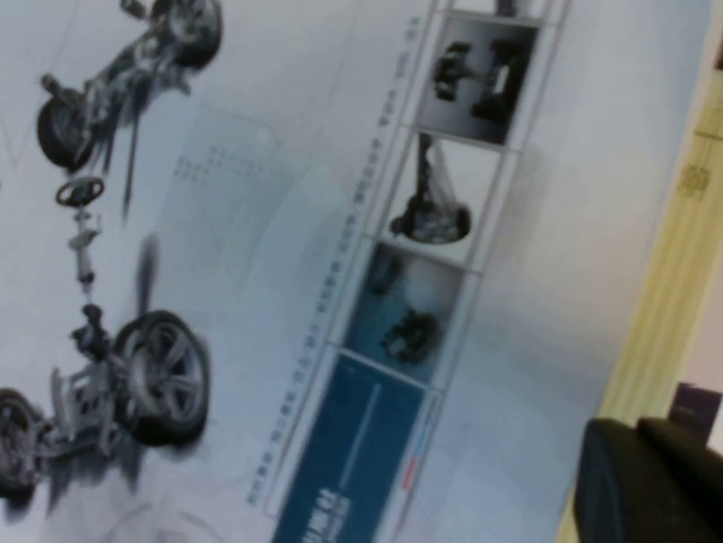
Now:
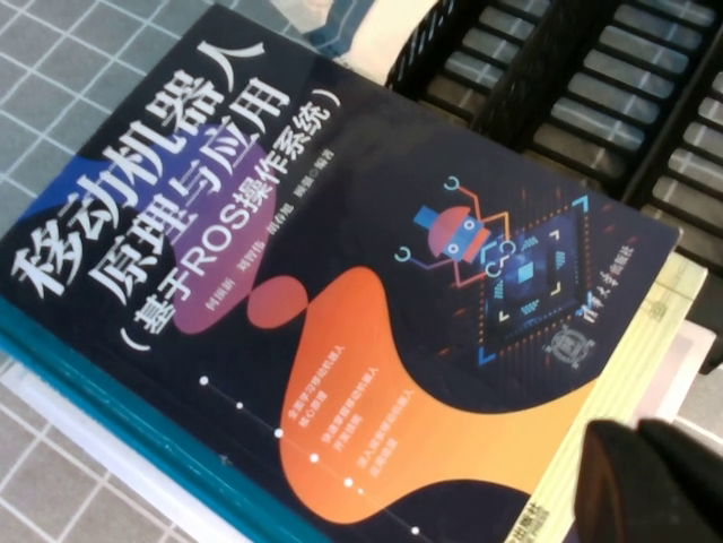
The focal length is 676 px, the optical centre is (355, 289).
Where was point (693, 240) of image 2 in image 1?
out of view
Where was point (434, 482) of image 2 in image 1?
out of view
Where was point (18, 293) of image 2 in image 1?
out of view
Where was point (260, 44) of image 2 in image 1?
out of view
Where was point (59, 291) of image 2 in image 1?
out of view
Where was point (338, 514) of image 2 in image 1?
out of view
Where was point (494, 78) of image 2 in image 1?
out of view
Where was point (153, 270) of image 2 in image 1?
out of view
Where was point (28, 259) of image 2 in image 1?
out of view
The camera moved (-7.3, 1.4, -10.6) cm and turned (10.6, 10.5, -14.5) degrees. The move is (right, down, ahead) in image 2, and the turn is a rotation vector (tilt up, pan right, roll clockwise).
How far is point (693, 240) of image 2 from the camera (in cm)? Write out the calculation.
In image 1: out of view, so can't triangulate
Depth ≈ 43.0 cm
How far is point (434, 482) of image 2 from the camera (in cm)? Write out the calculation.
In image 1: out of view, so can't triangulate
Depth ≈ 24.8 cm
